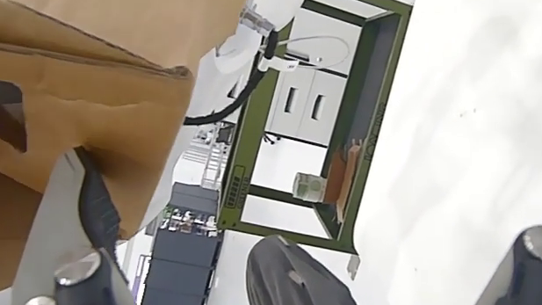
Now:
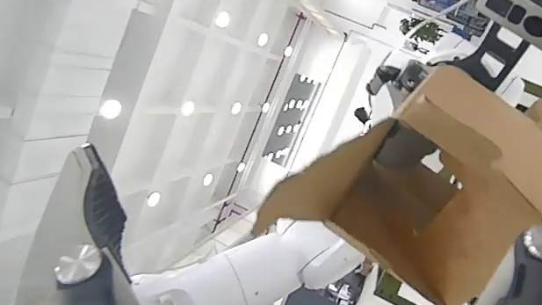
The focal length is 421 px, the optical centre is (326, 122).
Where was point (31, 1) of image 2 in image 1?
out of view
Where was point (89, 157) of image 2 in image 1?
on the gripper
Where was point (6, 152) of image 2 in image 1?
out of view
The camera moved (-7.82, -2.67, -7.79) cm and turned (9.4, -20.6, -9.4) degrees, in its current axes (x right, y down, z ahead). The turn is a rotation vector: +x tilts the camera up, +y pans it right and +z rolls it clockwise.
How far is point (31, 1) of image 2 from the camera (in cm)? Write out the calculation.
In image 1: out of view, so can't triangulate
Depth by eye ≈ 356.5 cm
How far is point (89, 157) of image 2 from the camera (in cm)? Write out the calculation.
In image 1: it moves with the camera, so can't triangulate
Depth by eye ≈ 10.8 cm
